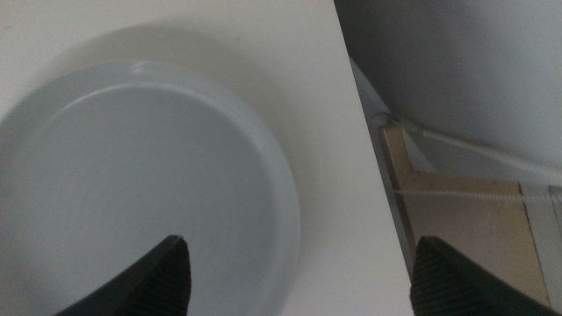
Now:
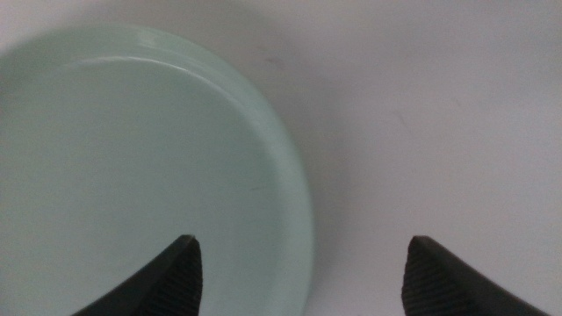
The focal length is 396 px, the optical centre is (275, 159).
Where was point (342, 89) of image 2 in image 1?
out of view
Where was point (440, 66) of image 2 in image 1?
out of view
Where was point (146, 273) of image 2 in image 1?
on the gripper
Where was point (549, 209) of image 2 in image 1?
out of view
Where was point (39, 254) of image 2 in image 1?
out of view
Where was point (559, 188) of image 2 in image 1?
out of view
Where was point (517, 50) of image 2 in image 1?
out of view
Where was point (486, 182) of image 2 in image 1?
out of view
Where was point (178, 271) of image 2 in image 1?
on the gripper
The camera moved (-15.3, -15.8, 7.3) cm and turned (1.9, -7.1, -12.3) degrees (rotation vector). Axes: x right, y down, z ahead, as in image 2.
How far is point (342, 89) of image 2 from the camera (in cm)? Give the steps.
Match in image 1: out of view, so can't triangulate
Depth: about 18.4 cm
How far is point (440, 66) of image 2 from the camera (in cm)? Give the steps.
Match in image 1: out of view, so can't triangulate
Depth: about 18.1 cm
